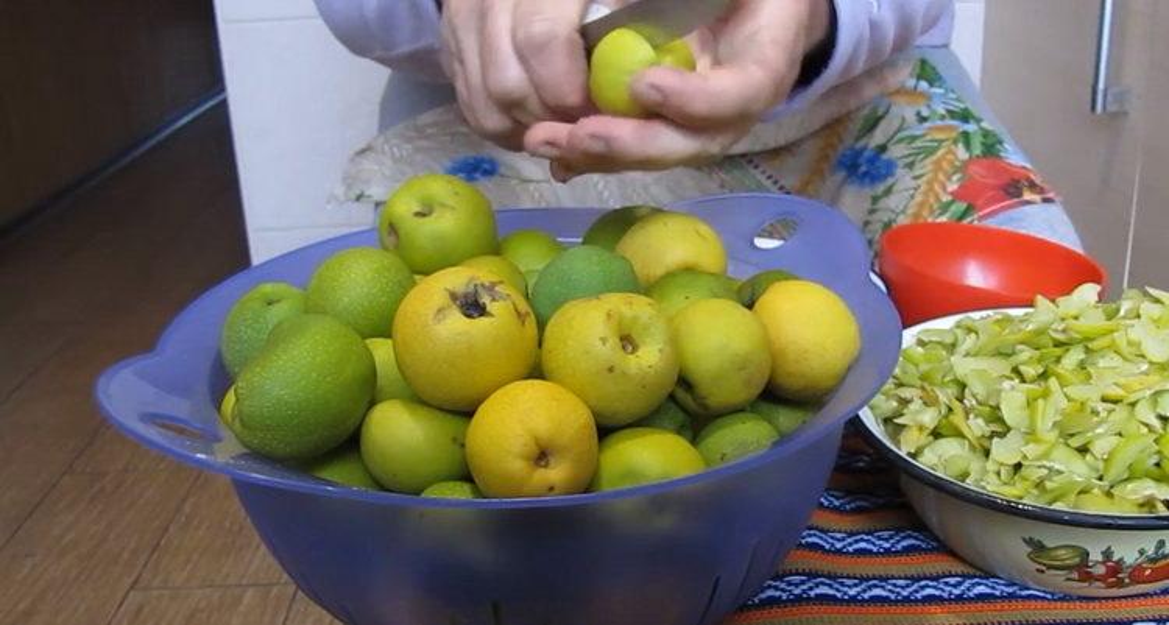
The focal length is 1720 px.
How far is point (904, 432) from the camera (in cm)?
86.5
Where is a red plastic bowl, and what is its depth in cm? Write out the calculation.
Location: (974, 268)
Endpoints: (878, 268), (1102, 268)
Span in the image = 1102 − 878 = 224 px
Actual span ≈ 13.8 cm
Distance from the camera = focal length × actual span / span in the image = 1720 × 13.8 / 224 = 106.0 cm
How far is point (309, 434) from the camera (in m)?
0.728
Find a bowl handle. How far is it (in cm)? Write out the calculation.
Location: (786, 234)
Endpoints: (674, 206), (870, 257)
Span in the image = √((870 − 674)² + (257 − 206)²) = 203 px
Actual span ≈ 10.5 cm
Distance from the camera = focal length × actual span / span in the image = 1720 × 10.5 / 203 = 89.0 cm
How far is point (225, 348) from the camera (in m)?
0.791
